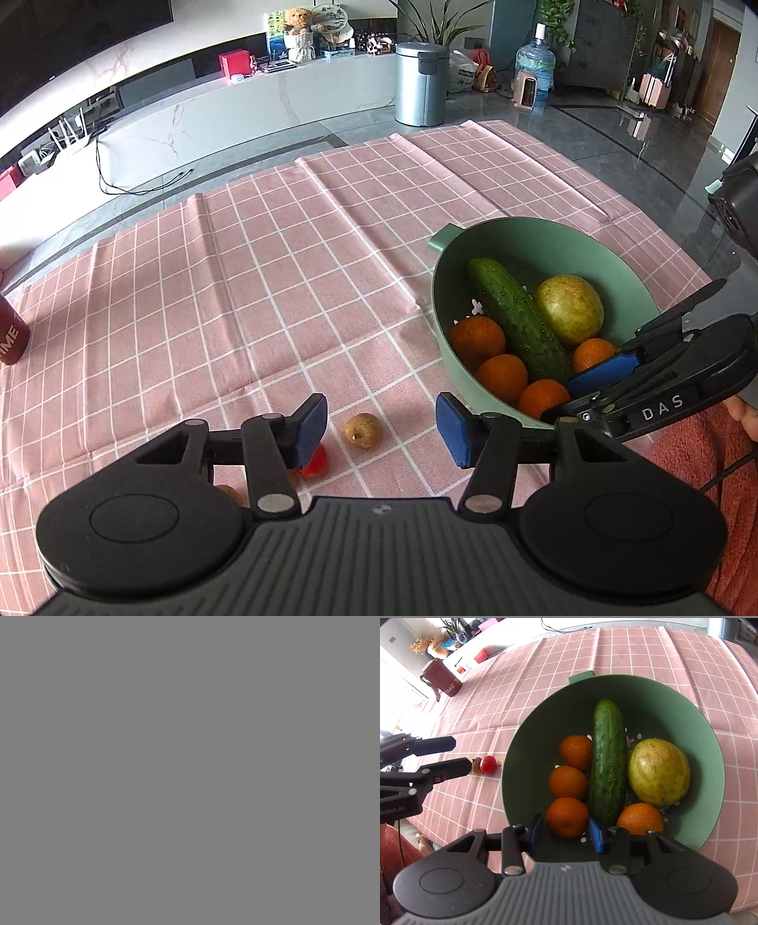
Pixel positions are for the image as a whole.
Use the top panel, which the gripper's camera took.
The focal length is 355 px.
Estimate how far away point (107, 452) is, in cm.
23.2
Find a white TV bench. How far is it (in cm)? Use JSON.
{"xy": [246, 114], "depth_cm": 135.2}
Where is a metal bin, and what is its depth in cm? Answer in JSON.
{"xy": [420, 83], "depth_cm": 133.2}
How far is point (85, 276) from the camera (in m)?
0.365
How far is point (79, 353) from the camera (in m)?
0.292
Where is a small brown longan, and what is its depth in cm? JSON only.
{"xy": [361, 430], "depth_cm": 23.7}
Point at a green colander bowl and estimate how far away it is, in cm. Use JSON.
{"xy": [540, 237], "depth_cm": 29.7}
